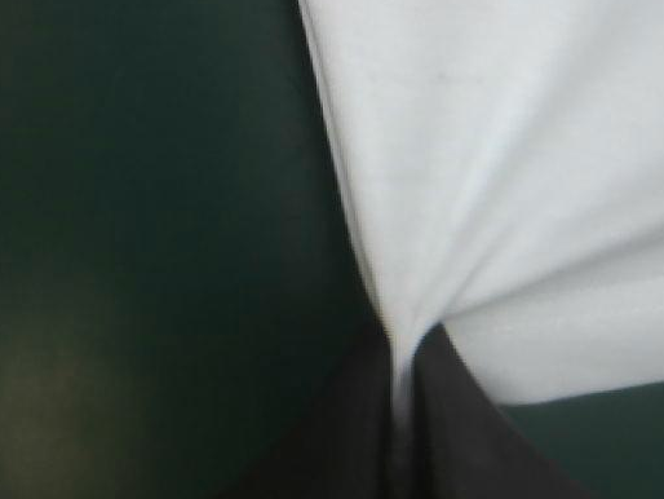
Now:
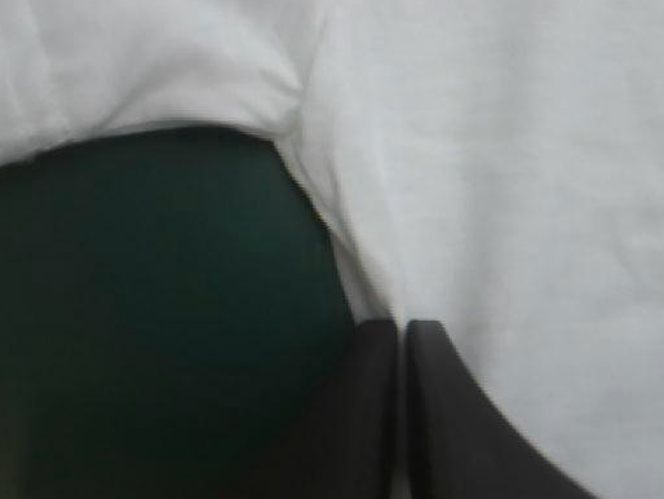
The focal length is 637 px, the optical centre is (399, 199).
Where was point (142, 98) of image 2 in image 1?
out of view
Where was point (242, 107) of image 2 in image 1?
out of view
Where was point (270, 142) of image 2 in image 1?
out of view
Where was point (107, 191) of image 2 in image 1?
out of view
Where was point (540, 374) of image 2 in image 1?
out of view
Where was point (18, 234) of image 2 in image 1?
out of view
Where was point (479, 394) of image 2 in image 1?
on the gripper
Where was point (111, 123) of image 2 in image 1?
out of view
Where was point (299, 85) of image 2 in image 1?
out of view
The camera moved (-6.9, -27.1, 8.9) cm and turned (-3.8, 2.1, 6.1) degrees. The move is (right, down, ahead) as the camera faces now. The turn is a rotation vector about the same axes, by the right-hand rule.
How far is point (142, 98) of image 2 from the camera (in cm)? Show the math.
Same point in image 1: out of view, so can't triangulate
Depth by eye ≈ 11.8 cm
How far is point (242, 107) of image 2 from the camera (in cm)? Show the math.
Same point in image 1: out of view, so can't triangulate
Depth by eye ≈ 12.0 cm
